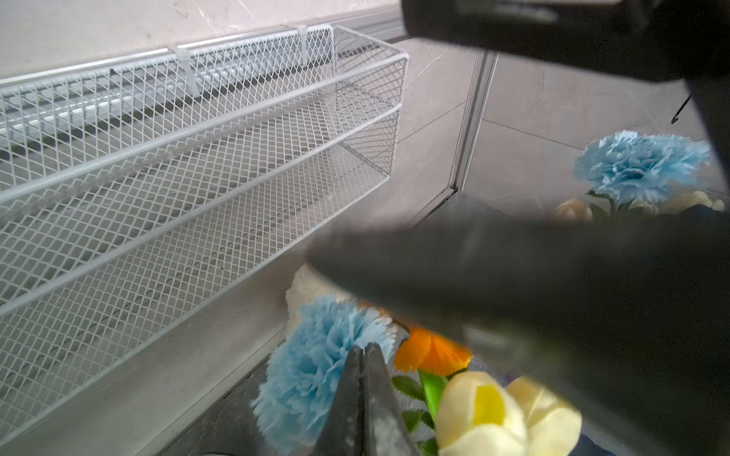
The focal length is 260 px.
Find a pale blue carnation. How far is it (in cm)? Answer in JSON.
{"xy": [629, 165], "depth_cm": 18.3}
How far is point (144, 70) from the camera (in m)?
0.198
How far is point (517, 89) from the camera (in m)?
0.555
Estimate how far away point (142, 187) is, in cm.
24.0
